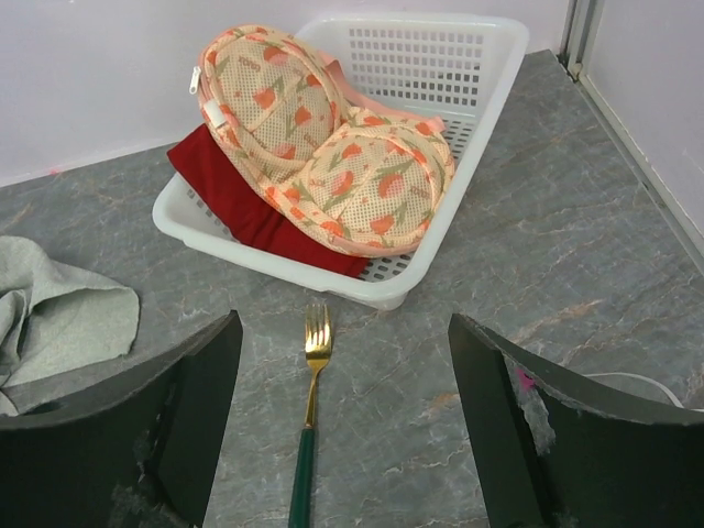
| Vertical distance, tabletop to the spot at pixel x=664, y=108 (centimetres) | 4 |
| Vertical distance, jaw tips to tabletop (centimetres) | 23 |
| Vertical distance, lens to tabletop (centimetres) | 36 |
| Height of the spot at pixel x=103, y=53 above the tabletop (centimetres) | 14 |
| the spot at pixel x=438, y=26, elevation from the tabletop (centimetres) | 10 |
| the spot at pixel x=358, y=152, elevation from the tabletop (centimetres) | 7 |
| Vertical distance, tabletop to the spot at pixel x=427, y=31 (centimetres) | 10 |
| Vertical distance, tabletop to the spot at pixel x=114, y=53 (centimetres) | 13 |
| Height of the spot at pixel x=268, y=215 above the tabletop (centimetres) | 4 |
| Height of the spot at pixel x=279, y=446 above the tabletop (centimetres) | 0 |
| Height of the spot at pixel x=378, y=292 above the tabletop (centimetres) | 11 |
